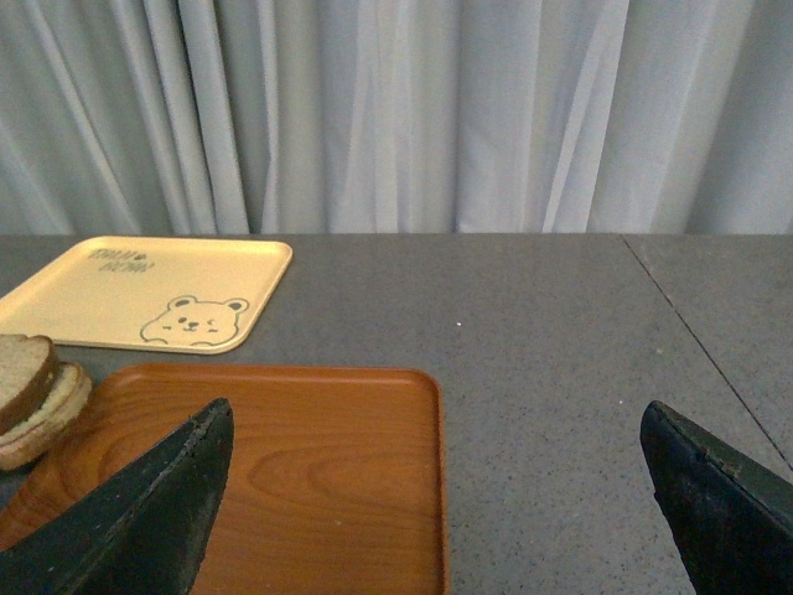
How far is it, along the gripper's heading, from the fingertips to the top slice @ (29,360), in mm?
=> 222 millimetres along the approach axis.
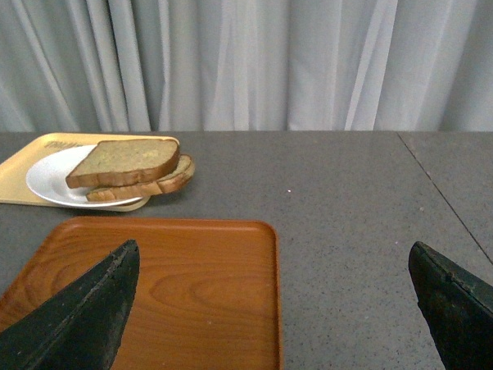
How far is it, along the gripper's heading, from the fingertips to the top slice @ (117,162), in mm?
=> 341 millimetres along the approach axis.
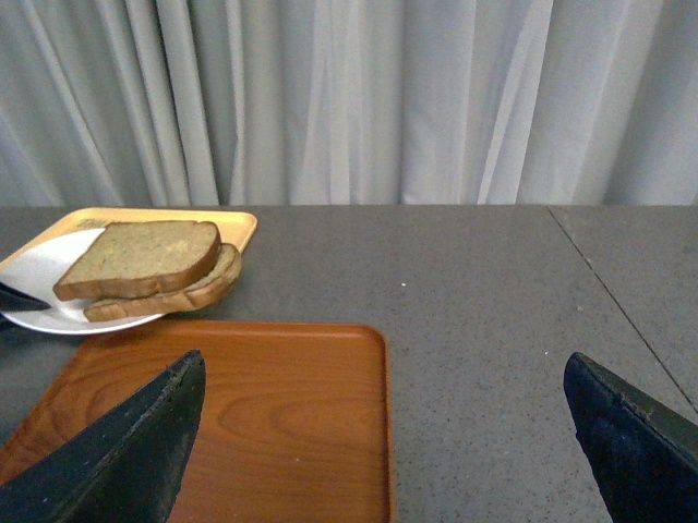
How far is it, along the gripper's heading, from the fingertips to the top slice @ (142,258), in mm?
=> 317 millimetres along the approach axis.
